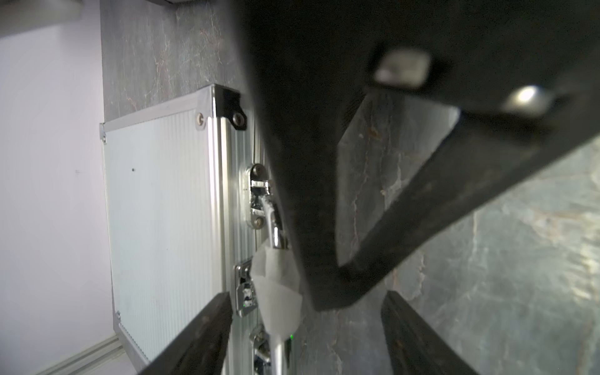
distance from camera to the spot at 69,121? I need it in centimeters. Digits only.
40.8
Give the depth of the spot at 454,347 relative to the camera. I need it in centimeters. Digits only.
10.6
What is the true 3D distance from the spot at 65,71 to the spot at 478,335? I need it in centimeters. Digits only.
66.0
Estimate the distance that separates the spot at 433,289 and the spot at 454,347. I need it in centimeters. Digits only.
2.7
